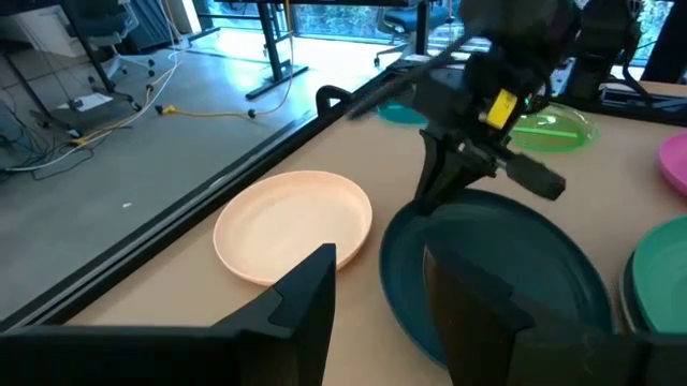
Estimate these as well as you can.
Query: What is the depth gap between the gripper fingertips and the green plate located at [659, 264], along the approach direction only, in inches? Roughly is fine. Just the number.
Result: 7
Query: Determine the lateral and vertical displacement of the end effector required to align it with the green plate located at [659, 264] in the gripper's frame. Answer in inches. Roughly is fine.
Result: right by 11 and down by 4
